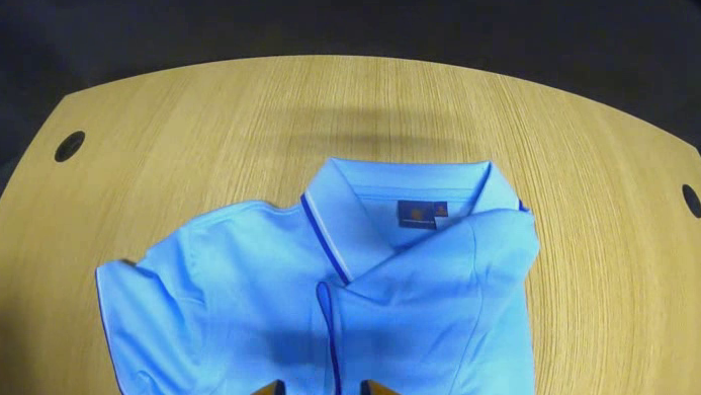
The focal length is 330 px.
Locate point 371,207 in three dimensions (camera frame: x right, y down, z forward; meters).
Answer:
(0.017, 0.008, 0.251)

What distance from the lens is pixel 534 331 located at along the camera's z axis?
20.3 cm

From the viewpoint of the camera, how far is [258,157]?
286 mm

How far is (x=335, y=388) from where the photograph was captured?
6.81 inches

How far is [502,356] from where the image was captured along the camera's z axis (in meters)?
0.19

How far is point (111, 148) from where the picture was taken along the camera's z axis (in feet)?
0.98

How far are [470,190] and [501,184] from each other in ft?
0.10

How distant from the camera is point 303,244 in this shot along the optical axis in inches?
8.99

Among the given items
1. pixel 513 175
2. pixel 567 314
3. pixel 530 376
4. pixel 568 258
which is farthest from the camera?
pixel 513 175

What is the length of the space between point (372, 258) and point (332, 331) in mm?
64

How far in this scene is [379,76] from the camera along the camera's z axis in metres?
0.35

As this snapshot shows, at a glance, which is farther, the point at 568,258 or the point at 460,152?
the point at 460,152

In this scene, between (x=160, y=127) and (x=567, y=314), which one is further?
(x=160, y=127)

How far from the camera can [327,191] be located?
25.3cm

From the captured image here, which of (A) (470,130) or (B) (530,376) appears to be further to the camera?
(A) (470,130)

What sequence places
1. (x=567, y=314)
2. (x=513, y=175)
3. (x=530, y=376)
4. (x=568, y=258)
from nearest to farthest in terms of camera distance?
(x=530, y=376) < (x=567, y=314) < (x=568, y=258) < (x=513, y=175)

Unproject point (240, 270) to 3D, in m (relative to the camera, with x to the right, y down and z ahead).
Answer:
(-0.079, 0.058, 0.216)

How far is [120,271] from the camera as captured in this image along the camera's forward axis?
20.9 cm

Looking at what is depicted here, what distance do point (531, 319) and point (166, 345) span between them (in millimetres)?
282

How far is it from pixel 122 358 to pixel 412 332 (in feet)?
0.73

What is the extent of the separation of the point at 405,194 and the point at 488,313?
12.1 cm

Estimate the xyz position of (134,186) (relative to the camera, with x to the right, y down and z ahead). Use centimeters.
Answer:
(-21.1, -2.1, 26.9)

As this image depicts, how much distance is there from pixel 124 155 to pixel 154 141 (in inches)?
1.54
